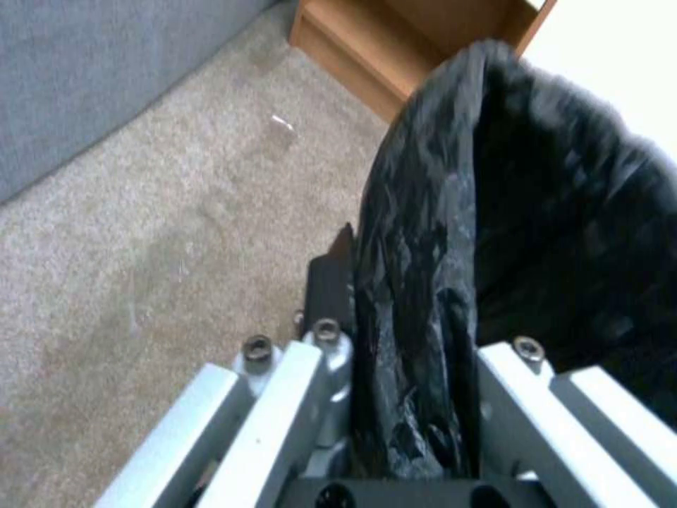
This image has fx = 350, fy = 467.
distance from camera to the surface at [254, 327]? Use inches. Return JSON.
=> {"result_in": 15.8}
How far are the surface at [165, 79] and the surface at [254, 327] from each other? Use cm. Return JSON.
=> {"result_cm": 30.0}
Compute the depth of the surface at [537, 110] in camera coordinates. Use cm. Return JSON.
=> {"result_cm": 16.5}
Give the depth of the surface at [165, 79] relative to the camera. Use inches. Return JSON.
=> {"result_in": 19.0}
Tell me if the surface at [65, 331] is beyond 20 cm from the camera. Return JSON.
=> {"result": true}
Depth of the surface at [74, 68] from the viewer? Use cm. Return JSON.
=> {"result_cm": 34.3}
